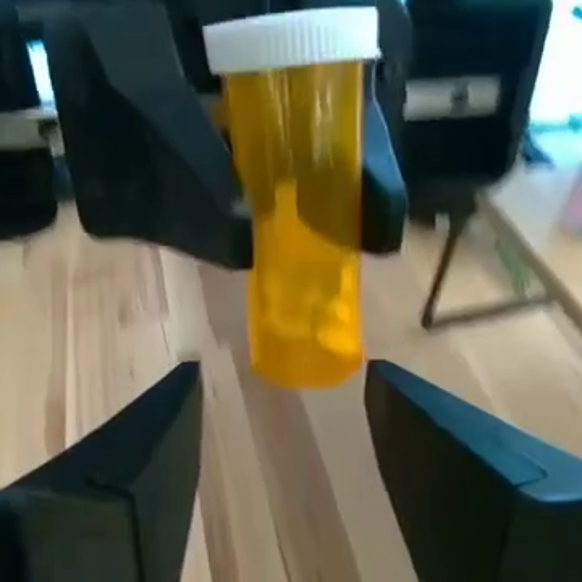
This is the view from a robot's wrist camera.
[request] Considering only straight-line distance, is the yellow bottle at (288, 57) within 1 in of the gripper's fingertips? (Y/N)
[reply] N.
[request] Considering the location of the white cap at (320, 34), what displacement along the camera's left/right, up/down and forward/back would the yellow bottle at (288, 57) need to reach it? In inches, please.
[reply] right: 0.2; up: 0.1; back: 0.0
